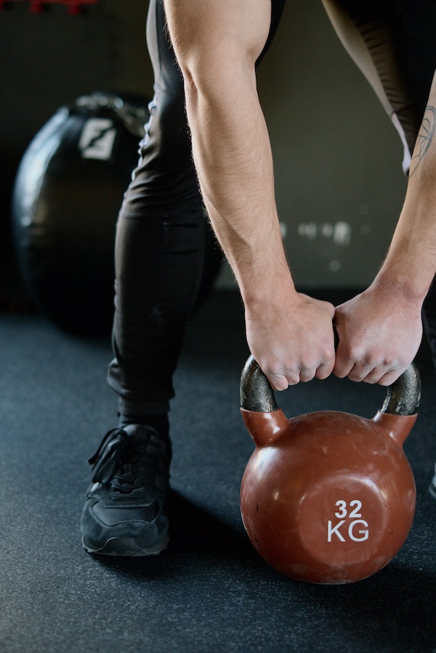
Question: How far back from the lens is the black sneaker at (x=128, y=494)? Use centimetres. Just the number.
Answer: 145.0

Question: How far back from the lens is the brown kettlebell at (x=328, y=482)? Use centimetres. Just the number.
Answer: 124.5

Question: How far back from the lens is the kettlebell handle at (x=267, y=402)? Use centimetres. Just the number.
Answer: 130.4

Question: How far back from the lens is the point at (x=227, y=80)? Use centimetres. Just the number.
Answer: 120.4

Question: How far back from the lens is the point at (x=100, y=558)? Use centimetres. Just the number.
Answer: 138.9

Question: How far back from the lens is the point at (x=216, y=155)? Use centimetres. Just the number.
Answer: 124.0

